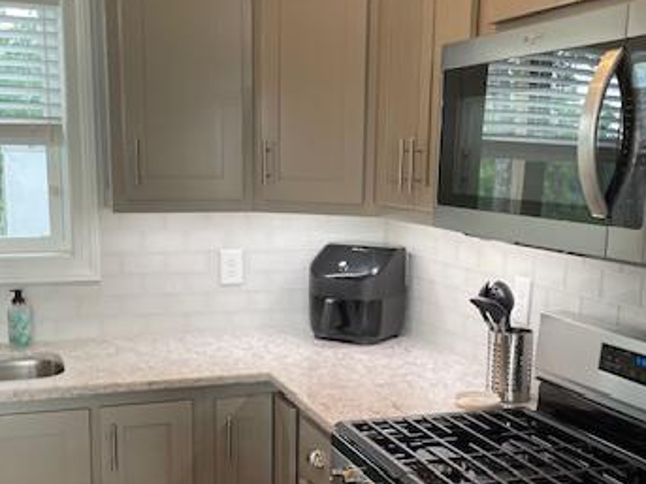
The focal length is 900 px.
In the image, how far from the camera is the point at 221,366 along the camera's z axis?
2.63 meters

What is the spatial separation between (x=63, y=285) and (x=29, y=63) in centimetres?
71

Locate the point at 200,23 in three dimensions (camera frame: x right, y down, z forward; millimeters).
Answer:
(-360, -637, 2715)

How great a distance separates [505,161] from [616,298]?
51 centimetres

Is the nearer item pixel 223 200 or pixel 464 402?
pixel 464 402

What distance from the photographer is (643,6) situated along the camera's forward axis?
1438mm

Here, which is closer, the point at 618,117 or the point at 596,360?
the point at 618,117

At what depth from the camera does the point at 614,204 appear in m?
1.48

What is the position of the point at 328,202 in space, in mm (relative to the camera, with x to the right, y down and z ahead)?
(17, -115, 2710)

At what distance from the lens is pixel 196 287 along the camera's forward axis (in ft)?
10.2

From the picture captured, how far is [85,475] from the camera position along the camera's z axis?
247 cm

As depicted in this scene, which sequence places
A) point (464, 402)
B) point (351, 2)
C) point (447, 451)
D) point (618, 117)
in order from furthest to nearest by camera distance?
point (351, 2), point (464, 402), point (447, 451), point (618, 117)

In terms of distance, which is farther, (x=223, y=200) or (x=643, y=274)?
(x=223, y=200)

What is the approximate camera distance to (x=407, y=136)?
2.43 m

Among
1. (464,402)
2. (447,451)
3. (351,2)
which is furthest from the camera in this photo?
(351,2)

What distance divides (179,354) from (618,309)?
4.35 feet

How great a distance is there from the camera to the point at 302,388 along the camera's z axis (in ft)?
7.86

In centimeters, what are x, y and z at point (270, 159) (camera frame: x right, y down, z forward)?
(-16, -25, 276)

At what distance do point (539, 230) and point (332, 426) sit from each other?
702 mm

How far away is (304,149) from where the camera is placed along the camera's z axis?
107 inches

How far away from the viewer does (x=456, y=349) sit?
2.81m

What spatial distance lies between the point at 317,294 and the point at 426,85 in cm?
91

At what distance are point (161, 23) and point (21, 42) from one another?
1.67 ft
